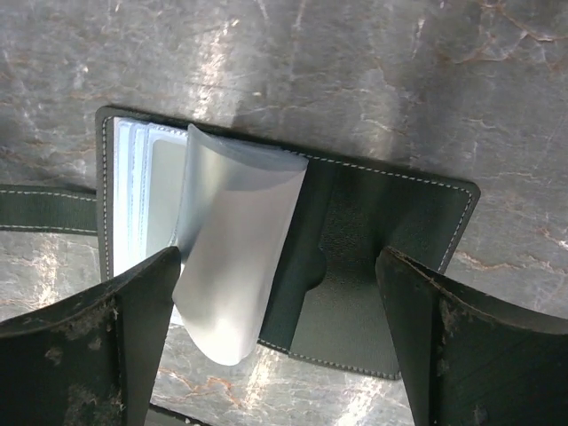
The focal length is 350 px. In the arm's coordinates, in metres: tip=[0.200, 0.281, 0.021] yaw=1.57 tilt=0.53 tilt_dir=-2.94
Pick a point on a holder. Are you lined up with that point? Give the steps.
Holder: pixel (278, 257)
Where the gripper would land: (277, 255)
Error right in the image: about 0.001 m
Error up in the image: about 0.000 m
Image right, in the arm's axes = (cos(yaw), sin(yaw)) = (cos(1.57), sin(1.57)) = (0.001, 1.000)
Image up, in the arm's axes = (-sin(yaw), cos(yaw)) = (-1.000, 0.001)
Move = error right * image right + error up * image up = 0.001 * (0.001, 1.000) + 0.000 * (-1.000, 0.001) = (0.000, 0.001) m
Goal = tip + move = (0.200, 0.281) + (0.000, 0.001) = (0.200, 0.282) m
Length of the move = sqrt(0.000^2 + 0.001^2) = 0.001 m
Lined up (within 0.02 m)? 0.001 < 0.02, so yes
